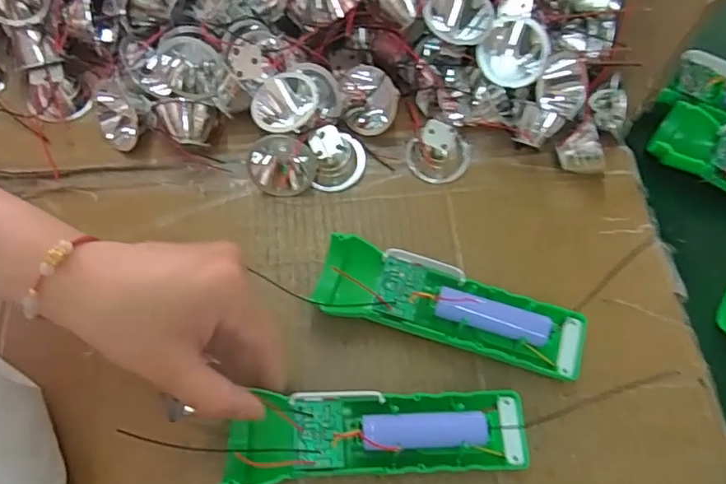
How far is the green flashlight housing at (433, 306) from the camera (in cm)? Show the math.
Endpoints: (321, 269), (584, 344)
Physical size ≈ 16.2 cm
Size in pixels = √((584 − 321)² + (344 − 269)²) = 273 px
Focal length ≈ 530 px
Depth = focal length × physical size / size in pixels = 530 × 16.2 / 273 = 31.5 cm
